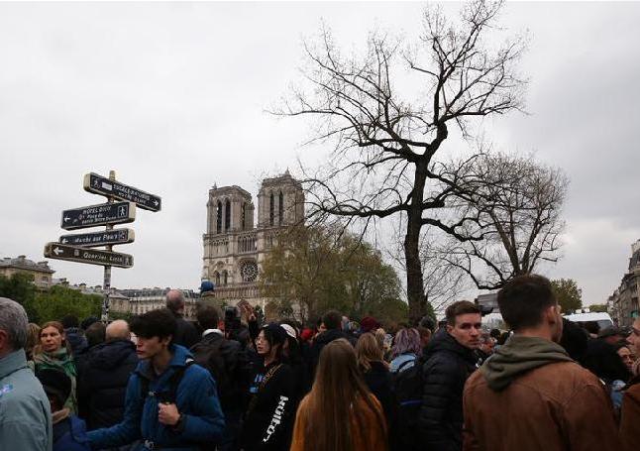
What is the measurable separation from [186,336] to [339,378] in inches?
141

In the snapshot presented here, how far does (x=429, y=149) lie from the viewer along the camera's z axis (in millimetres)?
11094

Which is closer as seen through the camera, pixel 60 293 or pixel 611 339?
pixel 611 339

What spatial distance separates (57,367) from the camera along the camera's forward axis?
487 centimetres

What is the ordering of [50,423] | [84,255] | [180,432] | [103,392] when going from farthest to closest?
[84,255] → [103,392] → [180,432] → [50,423]

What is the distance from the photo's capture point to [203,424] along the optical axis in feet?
10.7

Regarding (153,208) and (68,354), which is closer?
(68,354)

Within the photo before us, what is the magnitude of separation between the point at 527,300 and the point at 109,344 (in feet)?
13.3

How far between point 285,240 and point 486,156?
533 cm

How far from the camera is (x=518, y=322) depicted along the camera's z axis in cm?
238

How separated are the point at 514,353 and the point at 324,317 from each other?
4.52 m

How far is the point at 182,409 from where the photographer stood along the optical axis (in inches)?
129

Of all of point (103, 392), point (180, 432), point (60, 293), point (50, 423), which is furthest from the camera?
point (60, 293)

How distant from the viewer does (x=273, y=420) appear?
3.92 metres

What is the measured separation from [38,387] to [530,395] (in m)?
2.32

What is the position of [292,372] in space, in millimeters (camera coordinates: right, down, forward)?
(-228, 1226, 4219)

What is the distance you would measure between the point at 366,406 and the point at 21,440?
179cm

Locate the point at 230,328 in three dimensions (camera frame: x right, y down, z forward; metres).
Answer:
(-1.30, 1.50, 7.33)

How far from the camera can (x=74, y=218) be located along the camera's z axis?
10.9 m

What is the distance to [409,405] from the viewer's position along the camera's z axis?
3.90 metres

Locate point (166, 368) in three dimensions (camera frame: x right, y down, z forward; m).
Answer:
(-1.03, 0.96, 3.40)

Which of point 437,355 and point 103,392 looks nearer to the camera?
point 437,355

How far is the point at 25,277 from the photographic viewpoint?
156 feet
